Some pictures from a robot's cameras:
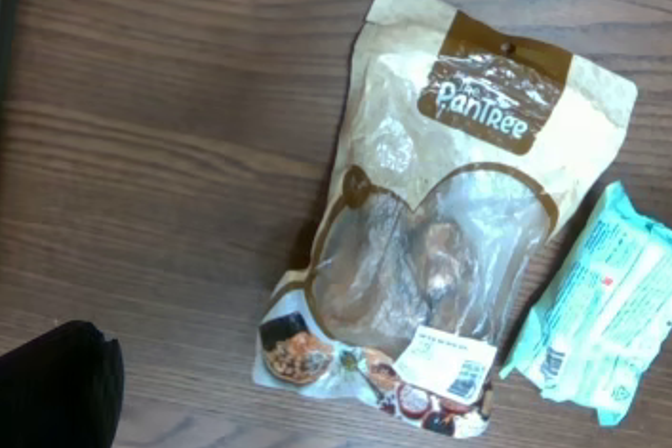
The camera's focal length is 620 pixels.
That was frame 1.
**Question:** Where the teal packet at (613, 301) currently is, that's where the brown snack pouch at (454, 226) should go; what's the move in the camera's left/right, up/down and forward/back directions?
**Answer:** right 0.089 meters, down 0.043 meters, forward 0.005 meters

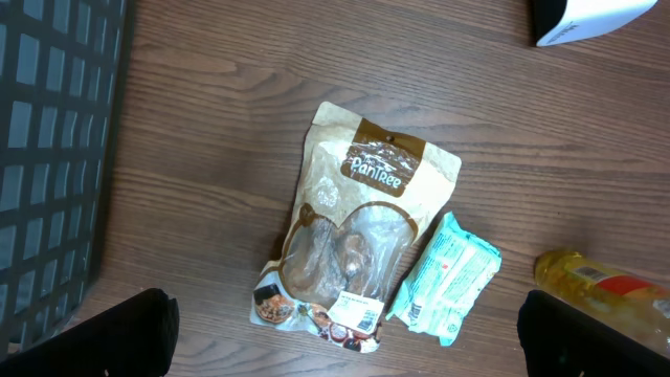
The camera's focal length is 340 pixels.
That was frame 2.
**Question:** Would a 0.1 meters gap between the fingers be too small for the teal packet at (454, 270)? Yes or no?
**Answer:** no

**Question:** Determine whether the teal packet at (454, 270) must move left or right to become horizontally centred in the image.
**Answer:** left

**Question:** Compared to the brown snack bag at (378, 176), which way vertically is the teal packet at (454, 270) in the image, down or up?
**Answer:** down

